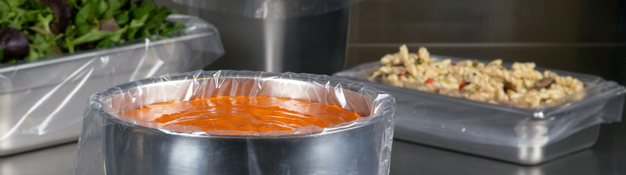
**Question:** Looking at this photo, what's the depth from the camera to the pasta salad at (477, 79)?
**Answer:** 108.4 cm

